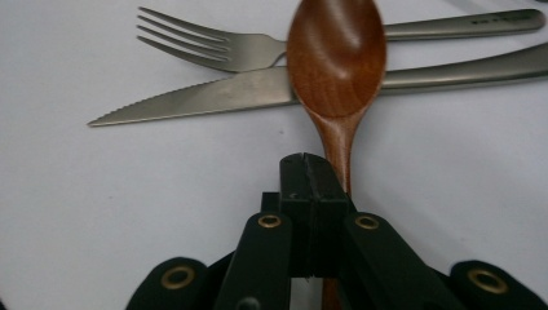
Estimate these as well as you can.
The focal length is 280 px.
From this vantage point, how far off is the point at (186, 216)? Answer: The depth is 112 millimeters.
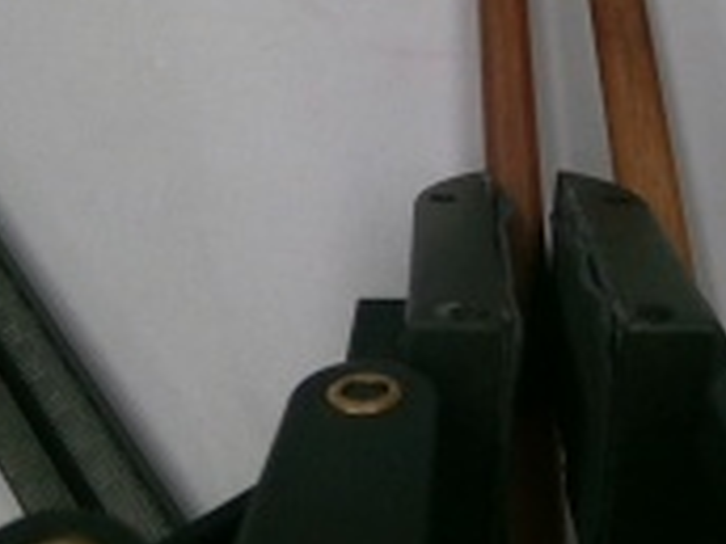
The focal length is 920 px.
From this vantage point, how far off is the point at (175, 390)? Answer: The depth is 111 millimeters.
